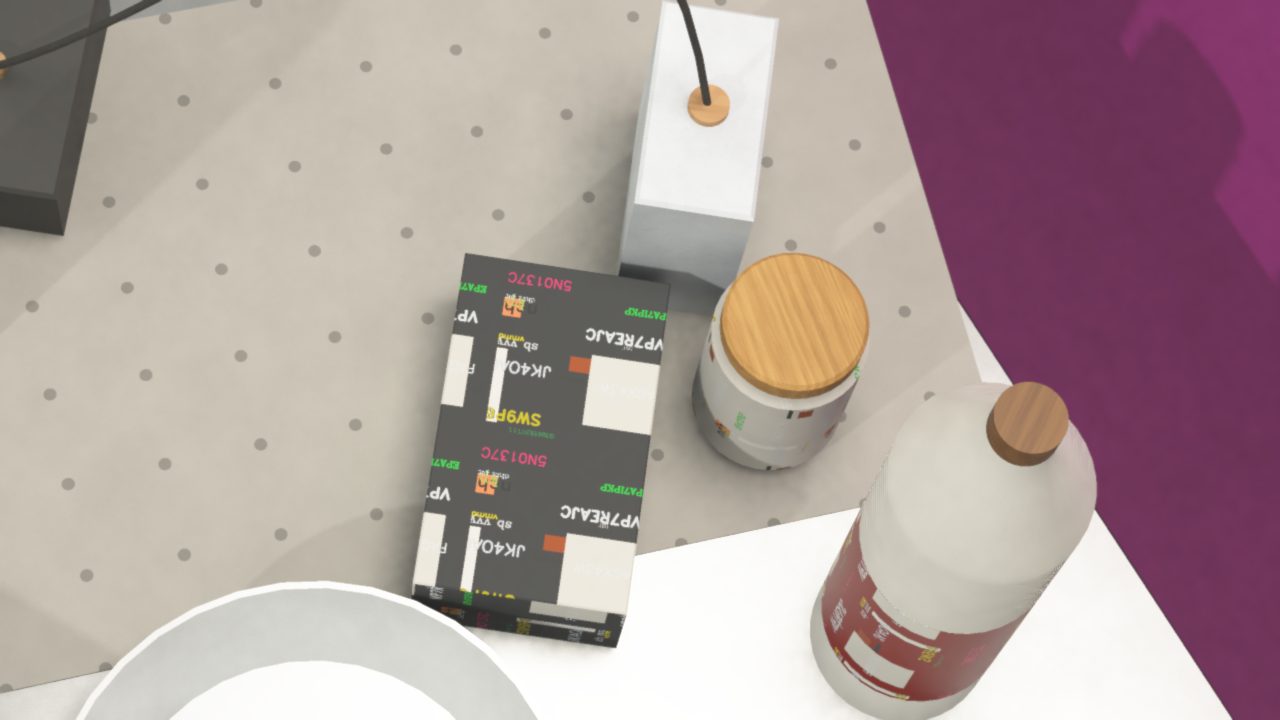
The z-distance from the camera to the jar at <781, 361> is 4.9 feet.
From the lens, the point at <387, 662> is about 5.0 feet away.
The depth at the bottle at <952, 548> is 4.3 feet.
The depth of the box at <541, 450> is 5.0 feet.
